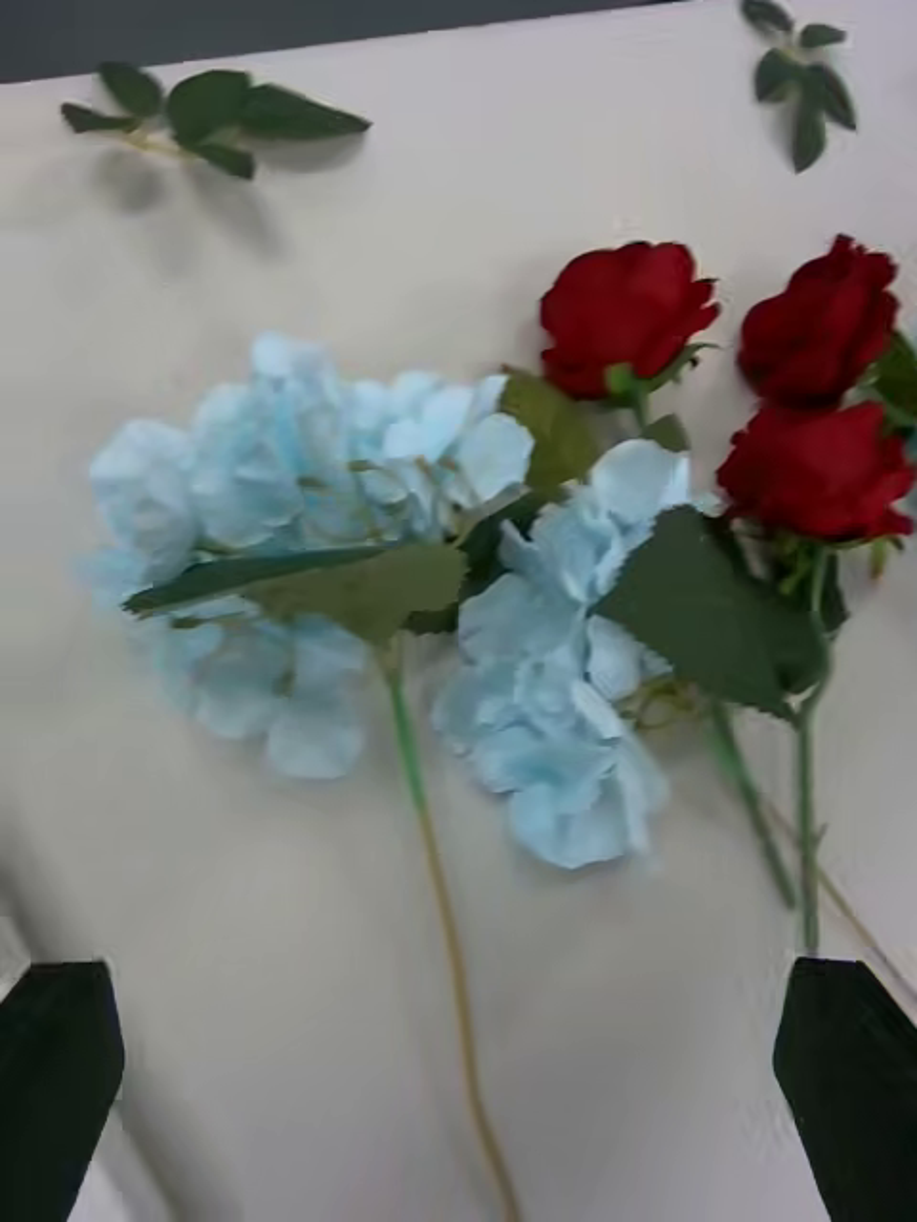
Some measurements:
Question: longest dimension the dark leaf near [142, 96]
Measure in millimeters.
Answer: About 33 mm

